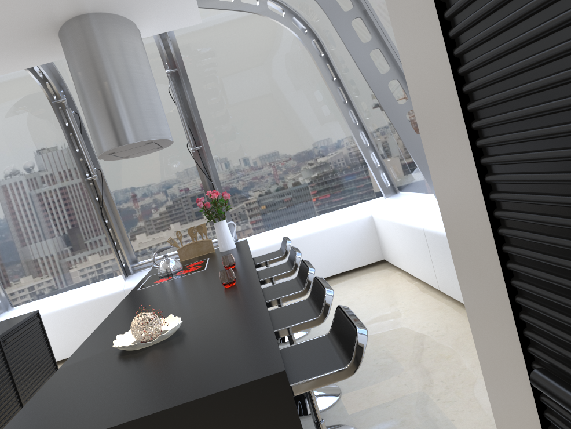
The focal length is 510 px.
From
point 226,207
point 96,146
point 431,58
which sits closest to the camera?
point 431,58

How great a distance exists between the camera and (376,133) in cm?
603

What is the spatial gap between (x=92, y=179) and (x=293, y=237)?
7.98 feet

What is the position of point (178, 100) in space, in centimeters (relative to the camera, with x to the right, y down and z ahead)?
(-116, -125, 561)

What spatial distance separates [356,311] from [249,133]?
257cm

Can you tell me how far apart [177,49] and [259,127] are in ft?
4.16

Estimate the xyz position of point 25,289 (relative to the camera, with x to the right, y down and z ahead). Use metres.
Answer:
(-3.18, 0.92, 6.30)

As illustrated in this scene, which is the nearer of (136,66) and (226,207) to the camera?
(136,66)

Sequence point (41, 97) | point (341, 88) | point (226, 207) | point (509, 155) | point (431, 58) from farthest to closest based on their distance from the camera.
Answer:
point (341, 88)
point (41, 97)
point (226, 207)
point (431, 58)
point (509, 155)

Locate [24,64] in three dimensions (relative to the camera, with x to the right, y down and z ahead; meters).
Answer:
(-2.20, -1.27, 4.35)

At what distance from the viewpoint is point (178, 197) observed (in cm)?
626

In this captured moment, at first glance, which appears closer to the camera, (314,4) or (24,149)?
(314,4)

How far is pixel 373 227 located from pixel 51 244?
3.88 meters

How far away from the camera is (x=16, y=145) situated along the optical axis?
5.74 metres

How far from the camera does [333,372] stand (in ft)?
5.77

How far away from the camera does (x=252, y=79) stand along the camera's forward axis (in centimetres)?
596

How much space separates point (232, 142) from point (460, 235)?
5267 mm

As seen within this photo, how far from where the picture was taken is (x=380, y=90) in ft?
14.1

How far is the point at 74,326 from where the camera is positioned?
19.5ft

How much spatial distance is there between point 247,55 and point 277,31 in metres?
0.44

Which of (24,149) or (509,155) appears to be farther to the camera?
(24,149)

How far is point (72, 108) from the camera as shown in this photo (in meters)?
5.69

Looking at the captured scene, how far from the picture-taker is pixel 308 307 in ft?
8.60
